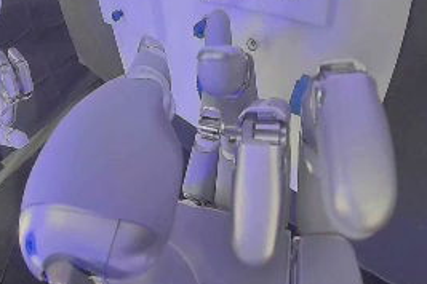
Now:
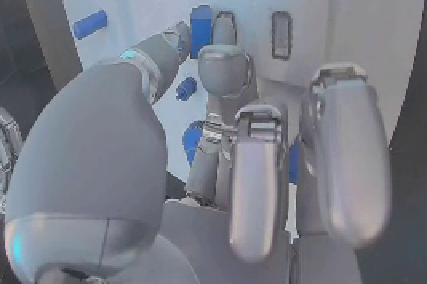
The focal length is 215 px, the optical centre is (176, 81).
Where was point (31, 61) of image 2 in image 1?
[47, 16]
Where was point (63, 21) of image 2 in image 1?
out of view
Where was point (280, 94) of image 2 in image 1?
[290, 31]
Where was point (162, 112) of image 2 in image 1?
[178, 53]
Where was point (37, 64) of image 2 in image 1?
[53, 19]
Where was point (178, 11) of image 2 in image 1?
out of view
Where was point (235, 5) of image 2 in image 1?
out of view
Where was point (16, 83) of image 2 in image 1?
[32, 37]
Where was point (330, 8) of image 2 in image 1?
out of view
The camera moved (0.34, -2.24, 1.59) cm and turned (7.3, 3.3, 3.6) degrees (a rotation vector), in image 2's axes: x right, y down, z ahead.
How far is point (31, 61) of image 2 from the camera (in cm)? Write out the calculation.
Match in image 1: (47, 16)
Lens distortion: too large to triangulate
Estimated depth ≈ 100.1 cm
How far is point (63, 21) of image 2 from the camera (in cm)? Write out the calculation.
Match in image 1: out of view, so can't triangulate
Estimated depth ≈ 37.0 cm
